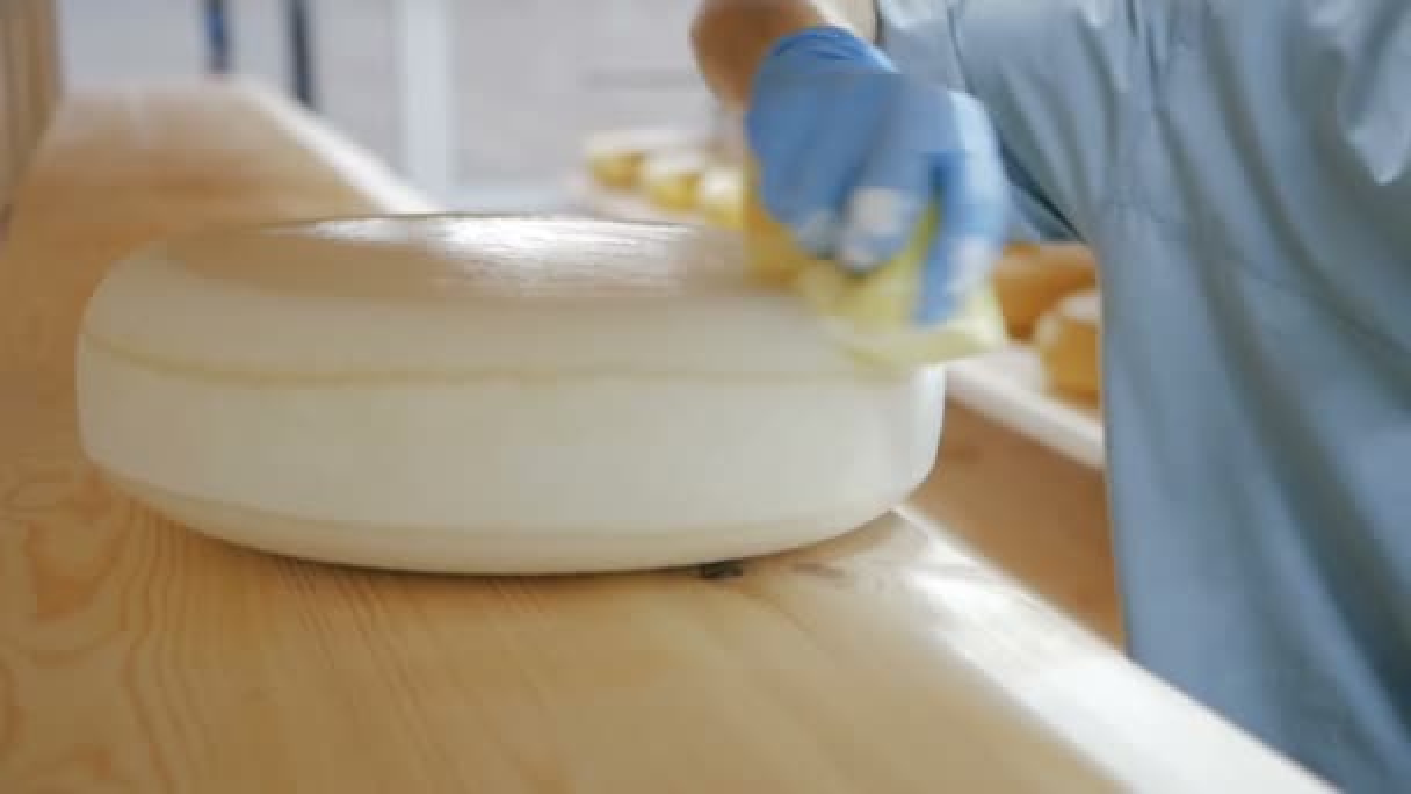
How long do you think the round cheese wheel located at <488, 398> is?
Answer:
In real life, the round cheese wheel located at <488, 398> is about 0.349 m long.
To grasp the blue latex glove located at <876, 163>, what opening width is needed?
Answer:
The breadth of the blue latex glove located at <876, 163> is about 0.084 m.
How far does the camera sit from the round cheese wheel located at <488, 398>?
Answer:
The photo places the round cheese wheel located at <488, 398> at a depth of 0.847 m.
